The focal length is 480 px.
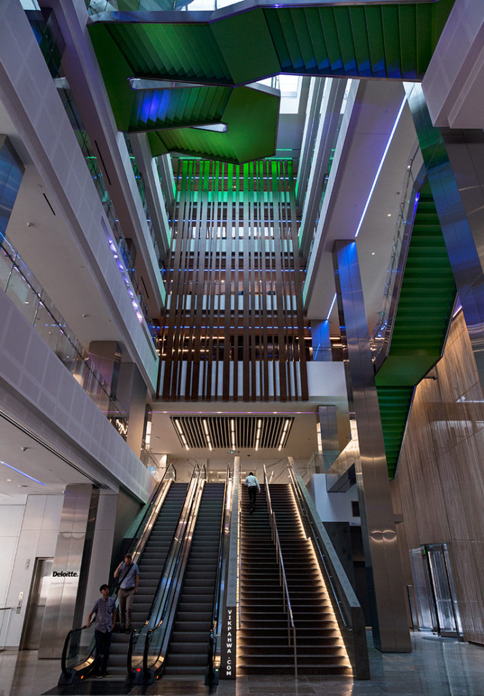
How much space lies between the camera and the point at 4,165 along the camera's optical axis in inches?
275

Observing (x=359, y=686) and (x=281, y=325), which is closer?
(x=359, y=686)

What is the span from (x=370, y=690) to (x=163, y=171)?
63.3 feet

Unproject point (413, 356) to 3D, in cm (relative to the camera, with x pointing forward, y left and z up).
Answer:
(1188, -425, -21)

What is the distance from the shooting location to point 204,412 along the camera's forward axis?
63.0 feet

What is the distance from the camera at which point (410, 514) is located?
14664 mm

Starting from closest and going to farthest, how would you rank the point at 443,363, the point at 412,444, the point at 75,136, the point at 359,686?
the point at 359,686 < the point at 75,136 < the point at 443,363 < the point at 412,444

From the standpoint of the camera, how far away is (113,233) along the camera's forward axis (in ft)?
39.4

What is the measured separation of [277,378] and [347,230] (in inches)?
254

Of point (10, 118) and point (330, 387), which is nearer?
point (10, 118)

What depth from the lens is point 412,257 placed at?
9.45m

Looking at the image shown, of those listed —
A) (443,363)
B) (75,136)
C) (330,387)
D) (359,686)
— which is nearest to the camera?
(359,686)

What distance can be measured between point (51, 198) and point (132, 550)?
329 inches

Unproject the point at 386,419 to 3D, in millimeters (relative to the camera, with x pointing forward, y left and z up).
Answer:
(15188, -4572, -2270)

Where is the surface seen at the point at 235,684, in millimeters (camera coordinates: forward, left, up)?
(6309, 85, -4419)

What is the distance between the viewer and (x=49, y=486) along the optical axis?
12234mm

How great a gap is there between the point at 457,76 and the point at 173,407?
15.1 meters

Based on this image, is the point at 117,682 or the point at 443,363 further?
the point at 443,363

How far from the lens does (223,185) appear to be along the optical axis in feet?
77.6

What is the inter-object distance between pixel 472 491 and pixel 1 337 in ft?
31.7

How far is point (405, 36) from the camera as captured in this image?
7.52m

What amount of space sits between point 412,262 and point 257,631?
738 centimetres

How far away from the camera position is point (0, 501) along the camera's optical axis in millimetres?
13188
